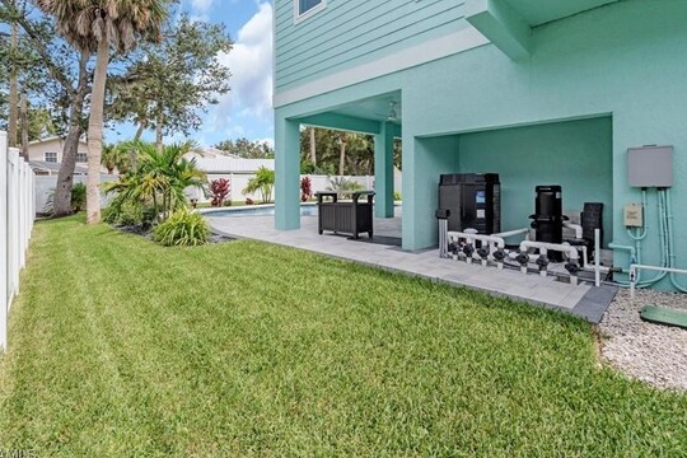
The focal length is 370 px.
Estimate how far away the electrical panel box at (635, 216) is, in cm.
457.4
